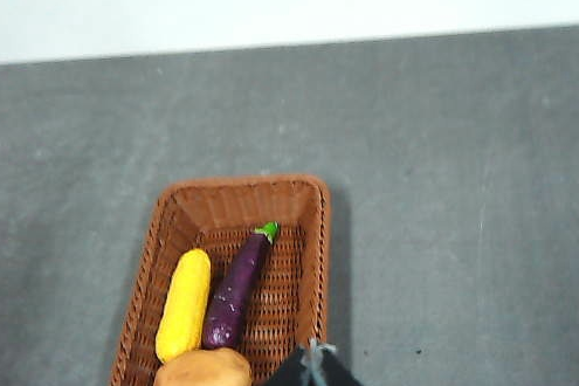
Input: What width must the gripper clear to close on the yellow corn cob near column 179, row 333? Tell me briefly.
Output: Around 4.0 cm across.
Input: How far are the basket near column 209, row 214 and the yellow corn cob near column 179, row 333 from each other? Tell me briefly.
Output: Just about 17.0 cm.
Input: Depth of the basket near column 209, row 214 from the viewer? Tell me briefly.
Output: Looks like 61.5 cm.
